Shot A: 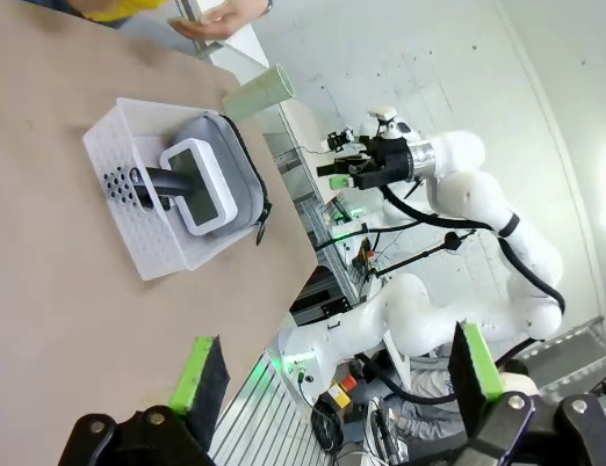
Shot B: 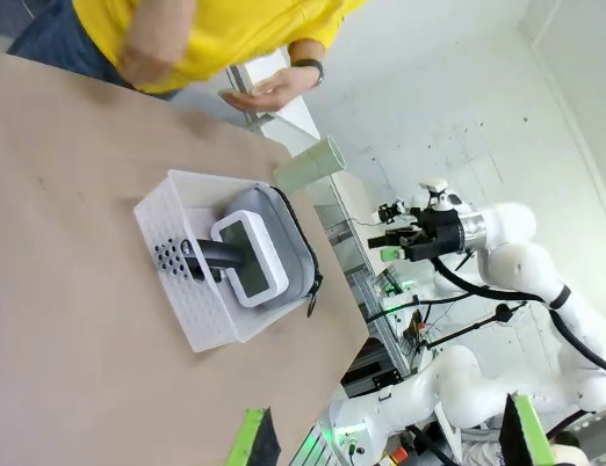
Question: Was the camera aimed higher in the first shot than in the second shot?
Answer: No

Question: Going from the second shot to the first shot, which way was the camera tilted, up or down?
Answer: Down

